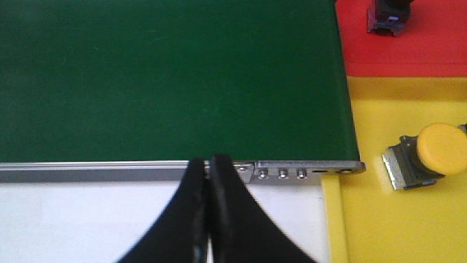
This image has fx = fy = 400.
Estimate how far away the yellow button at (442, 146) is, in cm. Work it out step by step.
Real size ≈ 3.6 cm
Edge pixels: (442, 123), (442, 173)
Size in the image = 173 − 123 = 50 px
Distance from the camera = focal length × real size ÷ size in the image = 400 × 3.6 ÷ 50 = 28.8 cm
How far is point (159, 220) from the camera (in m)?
0.080
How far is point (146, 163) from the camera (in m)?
0.292
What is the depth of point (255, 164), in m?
0.291
